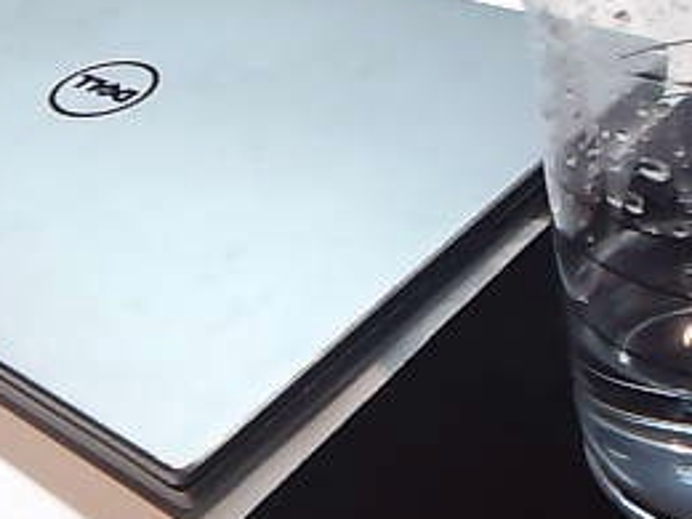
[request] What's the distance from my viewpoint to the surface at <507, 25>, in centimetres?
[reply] 42.9 cm
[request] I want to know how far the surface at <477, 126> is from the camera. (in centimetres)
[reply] 38.0 cm
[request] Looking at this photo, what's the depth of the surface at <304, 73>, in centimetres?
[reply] 42.2 cm
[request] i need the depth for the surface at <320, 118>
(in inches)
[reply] 15.6 in
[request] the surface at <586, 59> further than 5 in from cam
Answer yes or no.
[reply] yes
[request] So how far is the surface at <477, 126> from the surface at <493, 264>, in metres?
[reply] 0.054 m
